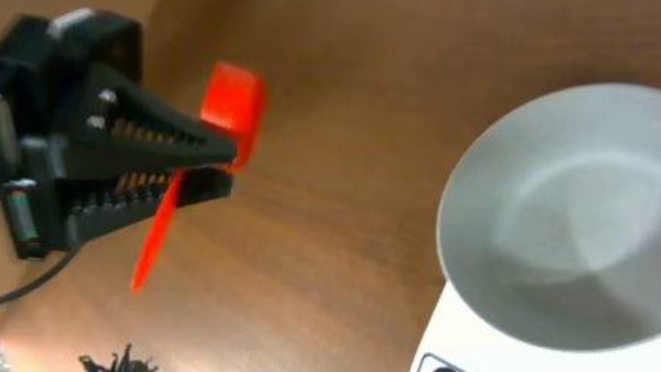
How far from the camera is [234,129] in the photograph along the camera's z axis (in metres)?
0.242

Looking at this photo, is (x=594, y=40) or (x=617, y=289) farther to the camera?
(x=594, y=40)

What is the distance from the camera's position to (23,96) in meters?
0.184

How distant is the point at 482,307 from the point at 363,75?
0.913 feet

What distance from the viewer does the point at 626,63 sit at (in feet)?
1.042

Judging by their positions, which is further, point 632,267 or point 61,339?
point 61,339

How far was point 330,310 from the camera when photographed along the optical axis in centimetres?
37.5

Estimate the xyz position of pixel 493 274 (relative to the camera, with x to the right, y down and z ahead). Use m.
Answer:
(0.084, 0.046, 0.260)

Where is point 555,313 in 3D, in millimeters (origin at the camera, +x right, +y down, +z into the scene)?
(107, 61, 241)

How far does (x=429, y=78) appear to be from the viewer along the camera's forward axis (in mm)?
406

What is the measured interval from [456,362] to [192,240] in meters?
0.323

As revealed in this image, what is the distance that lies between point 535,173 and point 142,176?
20.2cm

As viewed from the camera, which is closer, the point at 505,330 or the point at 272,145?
the point at 505,330

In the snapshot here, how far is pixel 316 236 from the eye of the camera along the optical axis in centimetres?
41.2

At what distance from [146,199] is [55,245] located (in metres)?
0.045

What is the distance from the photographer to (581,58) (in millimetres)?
336

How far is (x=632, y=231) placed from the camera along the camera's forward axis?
0.787ft
